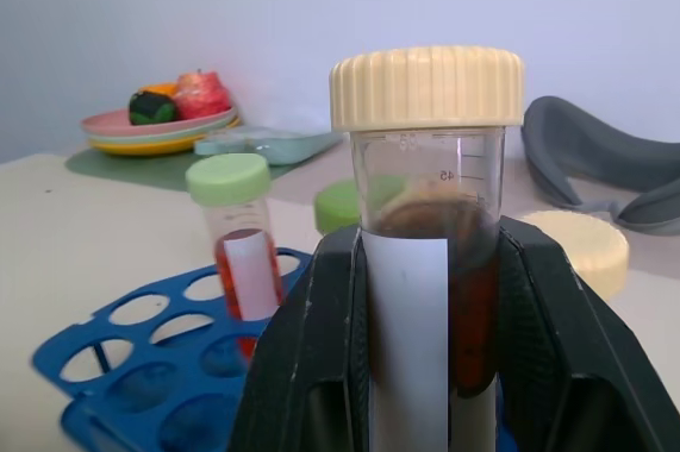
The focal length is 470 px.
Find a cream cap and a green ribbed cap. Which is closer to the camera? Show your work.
Cream cap: at (435, 86), depth ≈ 6.8 cm
Green ribbed cap: at (226, 180), depth ≈ 19.3 cm
Comparison: 6.8 < 19.3
Closer: cream cap
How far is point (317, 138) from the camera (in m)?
0.579
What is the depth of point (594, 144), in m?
0.439
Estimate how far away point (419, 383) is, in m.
0.077
